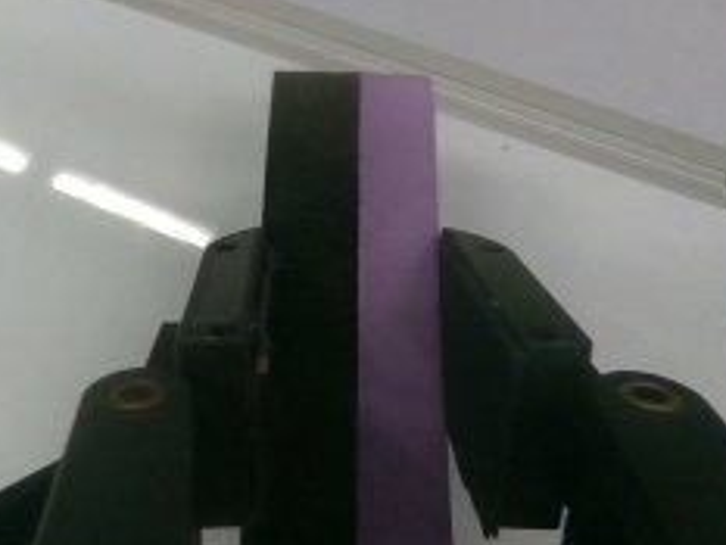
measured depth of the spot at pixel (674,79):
204mm
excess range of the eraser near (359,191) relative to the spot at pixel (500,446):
23mm
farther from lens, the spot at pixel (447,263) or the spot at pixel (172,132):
the spot at pixel (172,132)
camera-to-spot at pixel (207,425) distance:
74mm
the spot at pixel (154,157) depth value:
159mm
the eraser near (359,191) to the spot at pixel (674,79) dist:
143mm
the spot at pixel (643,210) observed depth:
174mm
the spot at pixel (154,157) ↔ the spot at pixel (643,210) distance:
120mm
